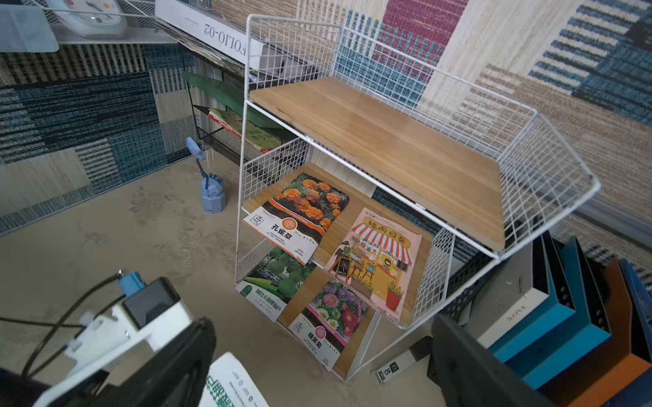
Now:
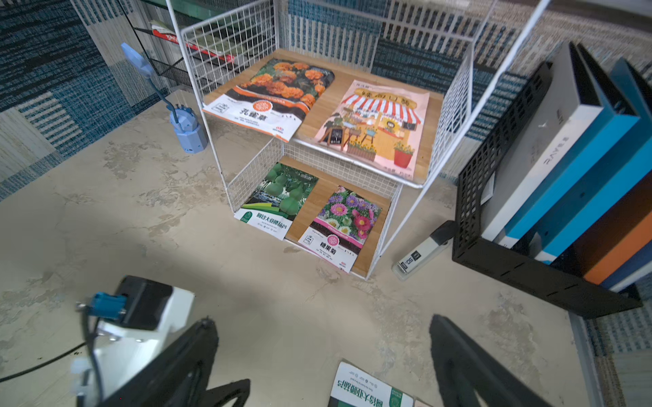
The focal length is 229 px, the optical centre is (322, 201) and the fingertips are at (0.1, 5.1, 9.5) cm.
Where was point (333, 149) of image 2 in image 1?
[339, 279]
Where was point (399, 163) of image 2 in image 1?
[389, 305]
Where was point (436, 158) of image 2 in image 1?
[419, 309]
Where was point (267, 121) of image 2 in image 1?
[291, 240]
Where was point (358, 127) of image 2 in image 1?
[361, 260]
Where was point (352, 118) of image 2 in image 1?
[358, 249]
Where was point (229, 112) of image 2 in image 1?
[262, 225]
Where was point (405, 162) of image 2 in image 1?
[394, 305]
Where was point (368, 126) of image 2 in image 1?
[369, 261]
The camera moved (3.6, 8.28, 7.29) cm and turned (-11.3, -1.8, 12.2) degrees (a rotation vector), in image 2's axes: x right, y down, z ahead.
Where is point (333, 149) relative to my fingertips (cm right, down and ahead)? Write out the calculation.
Match in image 1: (339, 279)
Lens distortion: small, but non-square pixels can throw off triangulation
Depth: about 25.5 cm
Right of the camera: about 1.2 cm
Down from the camera: about -5.5 cm
Offset = (right, down, depth) - fingertips = (1.2, -5.5, 25.5) - (0.1, 5.1, 9.5) = (1.1, -10.6, 16.0) cm
Is that point where the fingertips would close? no
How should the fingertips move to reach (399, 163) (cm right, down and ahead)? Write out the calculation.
Match in image 1: (389, 305)
Lens distortion: small, but non-square pixels can throw off triangulation
Depth: about 24.7 cm
Right of the camera: about 8.3 cm
Down from the camera: about -3.8 cm
Offset = (right, down, depth) - fingertips = (8.3, -3.8, 24.7) - (0.1, 5.1, 9.5) = (8.2, -8.9, 15.2) cm
Is that point where the fingertips would close? no
